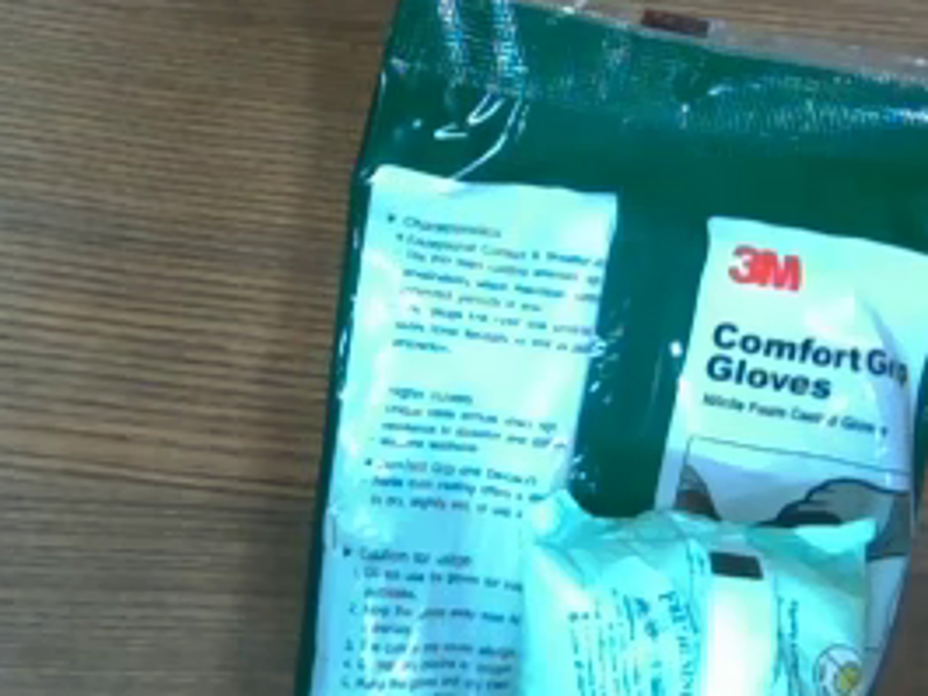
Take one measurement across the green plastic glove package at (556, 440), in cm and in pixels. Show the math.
Real size ~ 12.7 cm
Edges: (332, 396), (913, 512)
Apparent size = sqrt((913 - 332)**2 + (512 - 396)**2) = 592 px
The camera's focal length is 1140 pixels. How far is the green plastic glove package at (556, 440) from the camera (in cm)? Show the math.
Depth = focal length * real size / apparent size = 1140 * 12.7 / 592 = 24.5 cm
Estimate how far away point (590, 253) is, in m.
0.234
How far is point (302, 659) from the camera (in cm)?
22.8
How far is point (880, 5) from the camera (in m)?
0.263
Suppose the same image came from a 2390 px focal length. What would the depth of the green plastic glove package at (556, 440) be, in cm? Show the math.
Depth = focal length * real size / apparent size = 2390 * 12.7 / 592 = 51.3 cm
